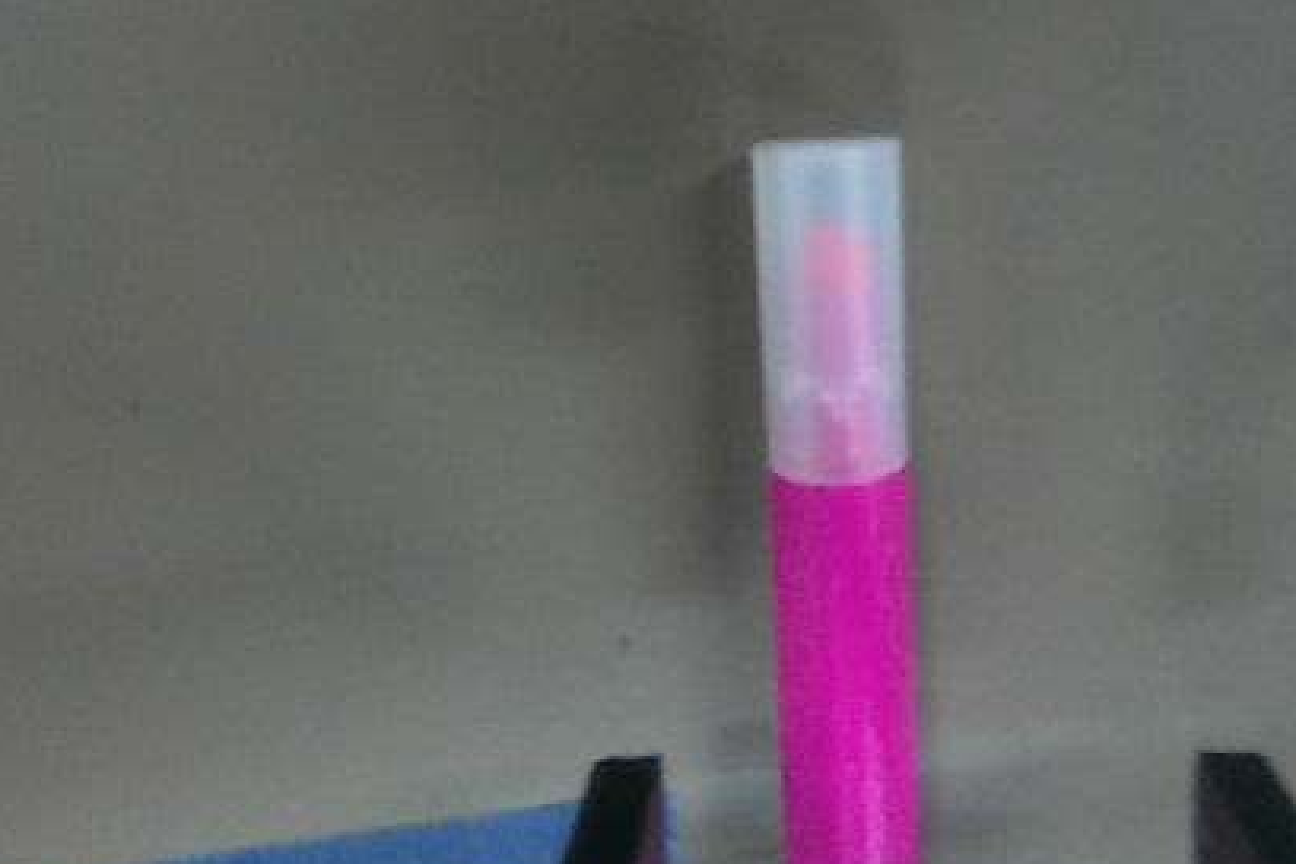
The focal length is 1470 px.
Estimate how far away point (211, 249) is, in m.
0.179
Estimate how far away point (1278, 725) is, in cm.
18.6
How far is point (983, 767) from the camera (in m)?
0.188
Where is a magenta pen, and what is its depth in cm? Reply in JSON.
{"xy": [827, 198], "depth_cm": 16.7}
